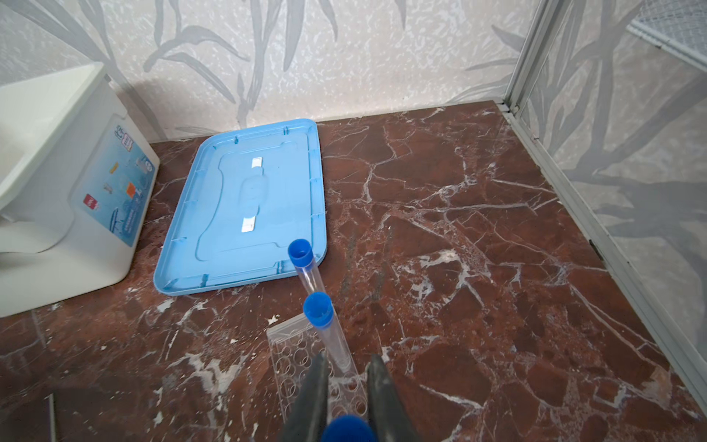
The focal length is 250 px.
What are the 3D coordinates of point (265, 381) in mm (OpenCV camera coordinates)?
(-85, 162, 271)

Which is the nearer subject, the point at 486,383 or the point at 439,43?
the point at 486,383

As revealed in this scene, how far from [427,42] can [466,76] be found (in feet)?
0.37

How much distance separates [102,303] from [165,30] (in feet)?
1.47

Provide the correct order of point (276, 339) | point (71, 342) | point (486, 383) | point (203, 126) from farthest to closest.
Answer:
point (203, 126) > point (71, 342) > point (276, 339) > point (486, 383)

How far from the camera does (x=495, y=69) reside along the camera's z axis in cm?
50.9

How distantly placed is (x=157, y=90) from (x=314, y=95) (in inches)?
13.09

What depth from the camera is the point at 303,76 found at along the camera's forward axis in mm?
516

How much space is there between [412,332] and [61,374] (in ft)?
1.40

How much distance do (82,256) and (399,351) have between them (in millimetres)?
398

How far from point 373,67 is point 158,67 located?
0.43 metres

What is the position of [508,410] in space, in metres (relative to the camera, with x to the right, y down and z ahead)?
(0.155, 0.165, 0.233)

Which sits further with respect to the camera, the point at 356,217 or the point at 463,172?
the point at 463,172

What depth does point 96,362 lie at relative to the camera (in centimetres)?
30.5

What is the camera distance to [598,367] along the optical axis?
24.3 centimetres

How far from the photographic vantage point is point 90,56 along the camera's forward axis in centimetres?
48.2

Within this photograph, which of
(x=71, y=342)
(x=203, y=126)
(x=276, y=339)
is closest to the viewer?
(x=276, y=339)

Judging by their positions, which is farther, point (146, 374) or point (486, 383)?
point (146, 374)

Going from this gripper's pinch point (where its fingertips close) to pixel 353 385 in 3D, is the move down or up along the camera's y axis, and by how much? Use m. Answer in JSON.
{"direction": "down", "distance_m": 0.107}

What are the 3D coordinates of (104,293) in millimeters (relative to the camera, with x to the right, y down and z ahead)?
(-347, 96, 360)

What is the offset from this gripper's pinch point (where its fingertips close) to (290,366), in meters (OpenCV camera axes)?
(-0.058, 0.098, 0.181)

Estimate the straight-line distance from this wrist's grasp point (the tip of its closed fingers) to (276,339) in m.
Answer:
0.22

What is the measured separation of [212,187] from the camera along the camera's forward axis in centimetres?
45.0

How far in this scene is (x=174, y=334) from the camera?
31.4cm

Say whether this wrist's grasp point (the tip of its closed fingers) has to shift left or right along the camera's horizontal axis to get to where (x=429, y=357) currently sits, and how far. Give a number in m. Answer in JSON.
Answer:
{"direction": "right", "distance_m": 0.093}

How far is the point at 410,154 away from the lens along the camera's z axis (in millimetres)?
449

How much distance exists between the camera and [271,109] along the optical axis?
56.3 cm
